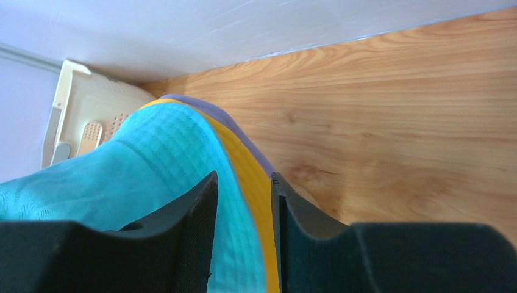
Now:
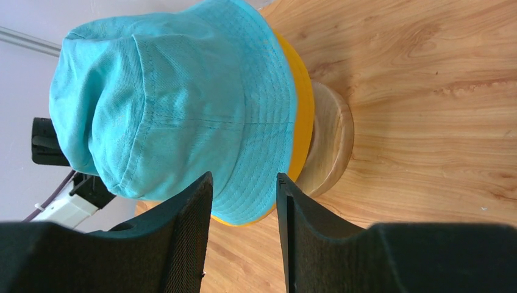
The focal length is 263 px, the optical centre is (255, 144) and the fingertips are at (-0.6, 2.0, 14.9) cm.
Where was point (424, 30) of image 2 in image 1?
[430, 184]
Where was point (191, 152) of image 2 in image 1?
out of view
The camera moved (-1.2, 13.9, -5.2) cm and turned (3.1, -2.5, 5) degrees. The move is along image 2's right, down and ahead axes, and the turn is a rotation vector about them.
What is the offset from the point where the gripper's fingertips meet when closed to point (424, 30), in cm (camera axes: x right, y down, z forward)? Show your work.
Match in image 1: (430, 184)
Lens distortion: small
Corrected for the turn = (430, 184) rotated by (-3.1, 2.5, -5) degrees = (452, 184)
Shift in y = 184 − 30 = 154 px
Pixels from centre = 184 − 144 = 40 px
Depth = (focal length × move down − pixels from centre × move ahead) / shift = (263 × 13.9 − 40 × (-5.2)) / 154 = (3655.7 − (-208)) / 154 = 3863.7 / 154 = 25.1 cm
Right of the camera ≈ 16.3 cm
Down from the camera ≈ -11.0 cm
Offset = (right, down, depth) − fingertips = (16.3, -11.0, 25.1) − (-0.6, 2.0, 14.9) = (16.9, -13.0, 10.2) cm
Between the fingers? no
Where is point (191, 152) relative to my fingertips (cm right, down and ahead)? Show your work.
Match in image 1: out of view, so can't triangulate
Depth ≈ 19.5 cm
Right of the camera = (x − centre x) × depth / focal length = (191 − 255) × 19.5 / 263 = -4.7 cm
Down from the camera = (y − centre y) × depth / focal length = (152 − 144) × 19.5 / 263 = 0.6 cm
Offset = (right, down, depth) − fingertips = (-4.7, 0.6, 19.5) − (-0.6, 2.0, 14.9) = (-4.1, -1.4, 4.6) cm
Between the fingers? no
